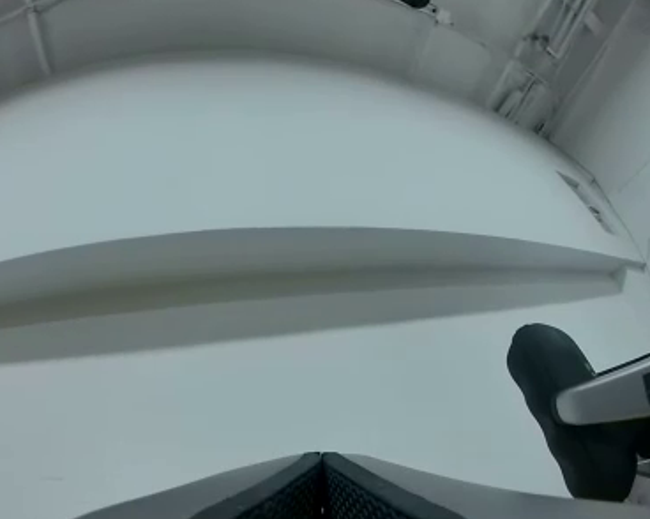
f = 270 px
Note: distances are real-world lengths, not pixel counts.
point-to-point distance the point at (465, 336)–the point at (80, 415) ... 36.1 inches
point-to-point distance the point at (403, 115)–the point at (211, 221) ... 36.7 inches
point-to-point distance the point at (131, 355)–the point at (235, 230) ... 13.2 inches
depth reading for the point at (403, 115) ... 41.4 inches
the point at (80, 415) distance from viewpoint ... 13.6 inches
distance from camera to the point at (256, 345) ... 20.4 inches
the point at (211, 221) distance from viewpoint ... 19.2 inches
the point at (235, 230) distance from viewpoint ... 19.8 inches
